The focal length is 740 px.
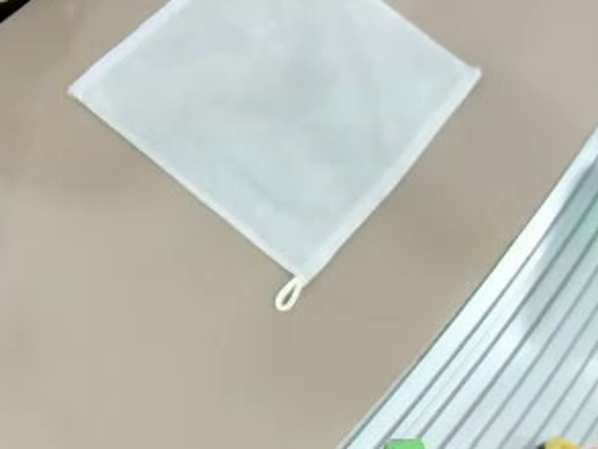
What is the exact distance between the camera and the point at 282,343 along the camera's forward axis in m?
0.727

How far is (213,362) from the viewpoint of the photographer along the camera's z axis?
70.9 centimetres

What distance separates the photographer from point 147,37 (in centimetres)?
82.7

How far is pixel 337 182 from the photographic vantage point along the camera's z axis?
0.800 m

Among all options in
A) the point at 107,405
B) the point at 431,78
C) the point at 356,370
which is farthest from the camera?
the point at 431,78

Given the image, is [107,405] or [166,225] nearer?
[107,405]

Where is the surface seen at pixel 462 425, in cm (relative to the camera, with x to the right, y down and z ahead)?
(20.5, 24.1, 87.4)

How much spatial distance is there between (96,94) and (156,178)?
0.123m

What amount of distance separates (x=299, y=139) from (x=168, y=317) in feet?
0.799

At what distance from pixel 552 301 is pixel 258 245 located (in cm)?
43.5

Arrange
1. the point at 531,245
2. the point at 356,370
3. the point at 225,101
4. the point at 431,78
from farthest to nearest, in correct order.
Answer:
the point at 531,245 → the point at 431,78 → the point at 225,101 → the point at 356,370

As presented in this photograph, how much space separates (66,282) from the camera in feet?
2.330

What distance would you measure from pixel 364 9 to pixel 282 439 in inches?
20.51

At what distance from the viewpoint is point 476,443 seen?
0.869 metres

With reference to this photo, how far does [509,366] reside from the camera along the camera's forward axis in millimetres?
911

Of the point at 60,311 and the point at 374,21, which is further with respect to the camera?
the point at 374,21

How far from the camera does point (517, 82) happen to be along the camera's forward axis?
89.4cm

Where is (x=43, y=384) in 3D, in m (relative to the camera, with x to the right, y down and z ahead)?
(-0.243, 0.155, 0.671)

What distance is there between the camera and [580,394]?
0.916 metres

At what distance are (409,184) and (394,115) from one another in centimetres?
8.6

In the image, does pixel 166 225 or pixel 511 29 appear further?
pixel 511 29

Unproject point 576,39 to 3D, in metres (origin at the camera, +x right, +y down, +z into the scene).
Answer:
(0.382, -0.248, 0.941)

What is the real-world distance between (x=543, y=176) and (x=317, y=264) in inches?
11.97
